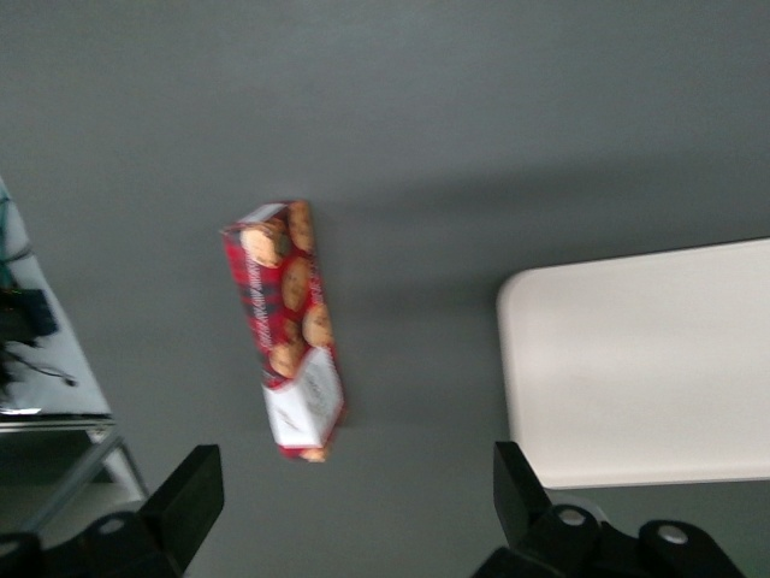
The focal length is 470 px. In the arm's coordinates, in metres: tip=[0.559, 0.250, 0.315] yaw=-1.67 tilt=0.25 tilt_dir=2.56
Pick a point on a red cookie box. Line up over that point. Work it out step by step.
Red cookie box: pixel (271, 243)
Where the gripper would land: (410, 232)
Offset right in the picture ~ -0.097 m
Offset up in the picture ~ 0.016 m (measured parallel to the ground, though from here the point appears below the landing spot)
Picture right, in the arm's axes = (cos(yaw), sin(yaw)) = (cos(-1.67), sin(-1.67)) = (-0.099, -0.995)
Picture up, in the arm's axes = (-sin(yaw), cos(yaw)) = (0.995, -0.099)
Move = offset right * picture right + offset up * picture up = -0.097 * (-0.099, -0.995) + 0.016 * (0.995, -0.099) = (0.026, 0.095) m
Target = tip + move = (0.559, 0.250) + (0.026, 0.095) = (0.585, 0.345) m
Length of the move = sqrt(0.026**2 + 0.095**2) = 0.098 m
Lined up before moving (within 0.02 m)? 0.098 >= 0.02, so no
